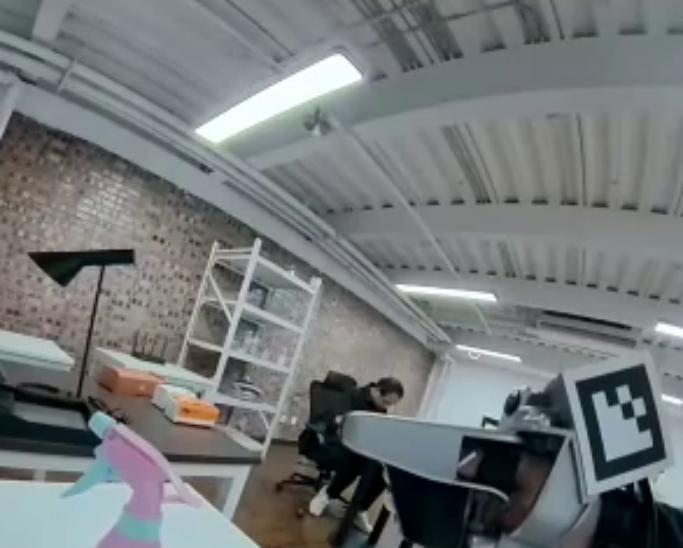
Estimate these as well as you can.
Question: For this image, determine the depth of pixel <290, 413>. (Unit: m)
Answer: 4.214

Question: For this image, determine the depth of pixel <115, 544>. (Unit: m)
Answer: 0.148

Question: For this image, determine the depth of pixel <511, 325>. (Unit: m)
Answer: 5.805

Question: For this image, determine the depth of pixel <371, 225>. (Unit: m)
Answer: 4.336

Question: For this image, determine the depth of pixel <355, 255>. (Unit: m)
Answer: 4.596

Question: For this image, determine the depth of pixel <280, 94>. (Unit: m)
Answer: 2.015

